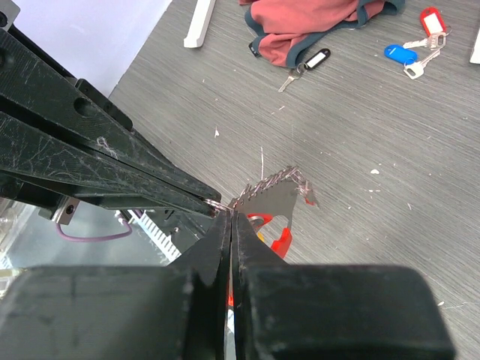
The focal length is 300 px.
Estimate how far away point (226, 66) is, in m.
0.57
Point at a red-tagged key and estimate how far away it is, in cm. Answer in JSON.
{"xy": [430, 18], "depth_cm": 41.8}
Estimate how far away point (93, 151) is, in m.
0.13
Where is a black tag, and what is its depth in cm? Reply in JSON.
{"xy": [256, 52], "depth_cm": 53.4}
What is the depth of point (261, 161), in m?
0.50
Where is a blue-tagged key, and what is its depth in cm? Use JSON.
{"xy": [406, 56], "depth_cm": 42.5}
